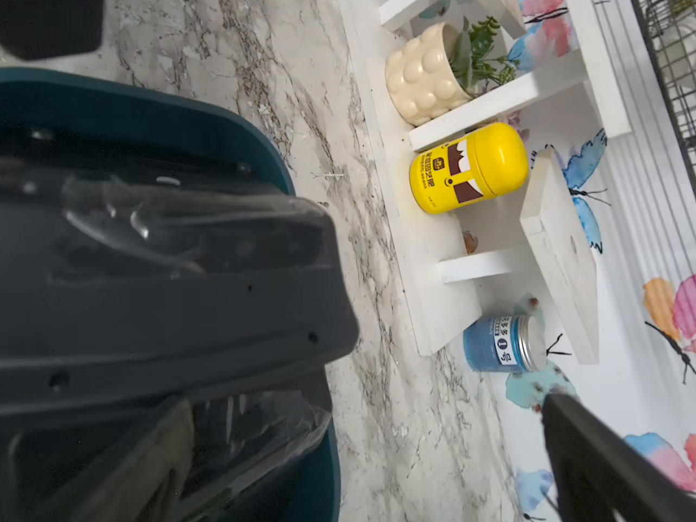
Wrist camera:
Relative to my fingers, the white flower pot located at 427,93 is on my right.
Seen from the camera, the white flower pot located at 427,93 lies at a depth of 42.3 cm.
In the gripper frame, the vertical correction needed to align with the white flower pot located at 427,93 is 1.4 cm up.
